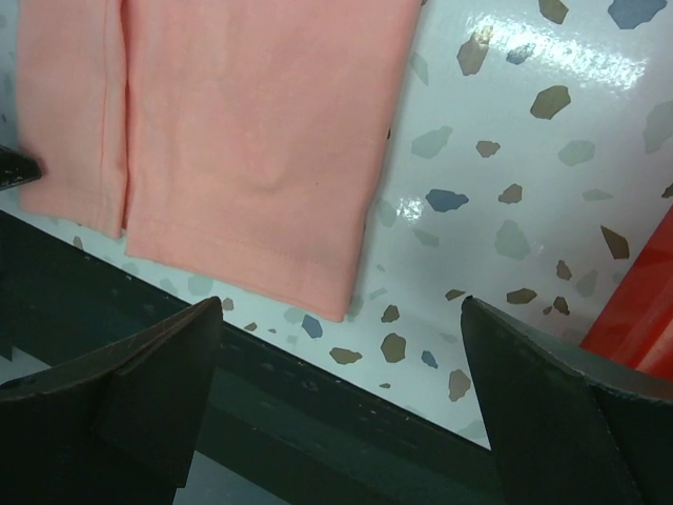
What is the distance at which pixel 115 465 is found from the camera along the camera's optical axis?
0.08 m

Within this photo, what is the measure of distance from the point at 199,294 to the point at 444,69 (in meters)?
0.19

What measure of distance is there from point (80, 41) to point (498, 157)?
24.2 centimetres

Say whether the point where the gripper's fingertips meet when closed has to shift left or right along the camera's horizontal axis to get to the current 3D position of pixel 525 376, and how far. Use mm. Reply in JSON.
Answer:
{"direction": "right", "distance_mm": 45}

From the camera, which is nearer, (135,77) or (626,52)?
(626,52)

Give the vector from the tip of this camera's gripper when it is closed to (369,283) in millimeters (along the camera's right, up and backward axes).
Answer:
(15, 4, -78)

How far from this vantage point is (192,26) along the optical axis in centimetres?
21.3

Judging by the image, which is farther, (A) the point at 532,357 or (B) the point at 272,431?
(B) the point at 272,431

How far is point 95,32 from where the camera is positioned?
0.760 ft

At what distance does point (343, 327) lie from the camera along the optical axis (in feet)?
0.79

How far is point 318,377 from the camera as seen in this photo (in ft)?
0.83

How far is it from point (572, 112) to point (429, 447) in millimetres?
193

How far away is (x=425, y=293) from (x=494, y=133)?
0.09 meters

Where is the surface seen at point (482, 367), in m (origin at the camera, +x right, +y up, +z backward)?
(0.043, -0.034, -0.129)

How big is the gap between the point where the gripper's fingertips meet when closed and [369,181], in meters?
0.08

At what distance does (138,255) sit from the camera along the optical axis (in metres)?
0.26

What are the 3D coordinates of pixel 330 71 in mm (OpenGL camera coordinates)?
(-7, 91, -199)

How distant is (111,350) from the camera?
0.312 ft

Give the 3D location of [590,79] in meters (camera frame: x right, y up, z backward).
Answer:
(0.101, 0.074, -0.169)

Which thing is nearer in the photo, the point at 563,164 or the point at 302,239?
the point at 563,164

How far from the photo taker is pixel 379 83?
194mm

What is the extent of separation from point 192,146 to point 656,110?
0.22 metres

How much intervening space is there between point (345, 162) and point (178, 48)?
11.0cm

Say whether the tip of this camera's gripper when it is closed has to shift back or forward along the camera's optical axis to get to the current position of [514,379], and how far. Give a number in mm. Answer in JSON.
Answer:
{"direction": "back", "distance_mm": 45}

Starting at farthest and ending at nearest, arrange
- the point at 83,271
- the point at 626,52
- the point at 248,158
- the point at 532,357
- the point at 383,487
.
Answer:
1. the point at 83,271
2. the point at 383,487
3. the point at 248,158
4. the point at 626,52
5. the point at 532,357

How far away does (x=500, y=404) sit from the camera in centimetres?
11.4

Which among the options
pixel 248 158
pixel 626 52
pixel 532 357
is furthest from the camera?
pixel 248 158
